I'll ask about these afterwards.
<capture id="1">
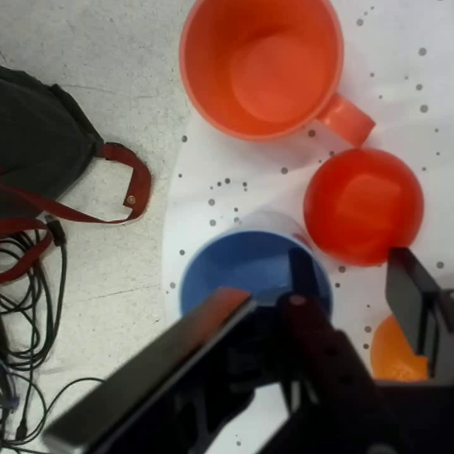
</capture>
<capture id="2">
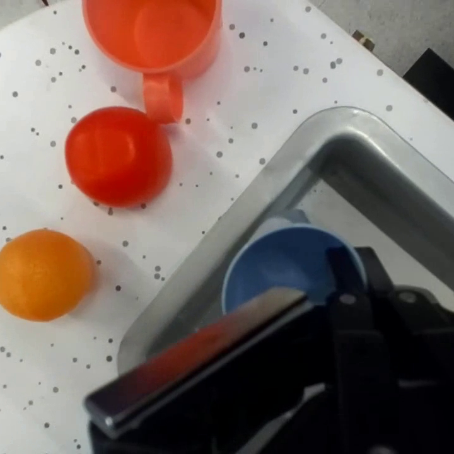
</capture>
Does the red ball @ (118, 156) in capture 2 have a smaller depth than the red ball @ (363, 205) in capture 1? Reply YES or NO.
NO.
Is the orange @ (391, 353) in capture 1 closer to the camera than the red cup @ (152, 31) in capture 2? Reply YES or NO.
YES.
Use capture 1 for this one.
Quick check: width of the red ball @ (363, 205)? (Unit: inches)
1.8 in.
